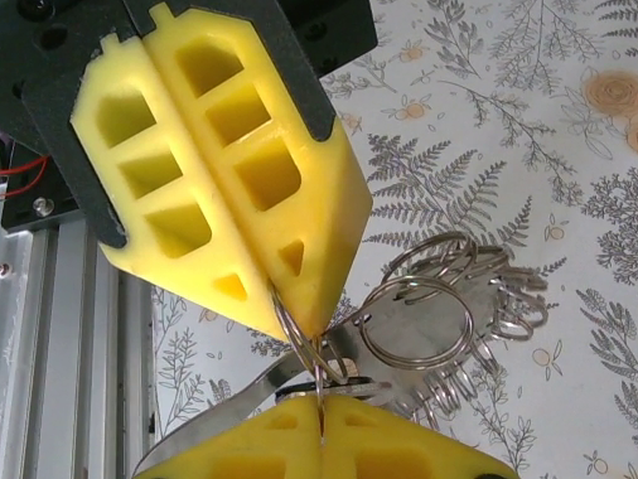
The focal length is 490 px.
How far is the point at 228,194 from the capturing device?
0.09 metres

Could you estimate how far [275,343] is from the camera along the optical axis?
274 millimetres

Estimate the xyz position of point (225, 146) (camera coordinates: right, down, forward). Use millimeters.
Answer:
(-17, -17, 91)

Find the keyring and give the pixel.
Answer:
(309, 354)

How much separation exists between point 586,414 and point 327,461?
8.33 inches

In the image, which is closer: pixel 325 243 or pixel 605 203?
pixel 325 243

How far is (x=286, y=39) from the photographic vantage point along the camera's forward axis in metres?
0.09

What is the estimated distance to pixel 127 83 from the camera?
0.09 m

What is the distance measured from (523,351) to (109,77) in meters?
0.23

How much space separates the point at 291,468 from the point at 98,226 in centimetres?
5.7

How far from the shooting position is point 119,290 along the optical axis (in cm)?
31.4

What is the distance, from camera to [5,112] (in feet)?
0.37

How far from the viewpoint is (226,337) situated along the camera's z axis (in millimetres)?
281

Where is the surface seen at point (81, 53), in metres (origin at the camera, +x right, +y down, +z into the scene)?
(-0.047, -0.037, 0.096)

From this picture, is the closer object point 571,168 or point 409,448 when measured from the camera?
point 409,448

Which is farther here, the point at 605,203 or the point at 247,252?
the point at 605,203

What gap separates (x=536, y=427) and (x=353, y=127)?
8.46 inches

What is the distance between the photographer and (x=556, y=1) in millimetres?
370
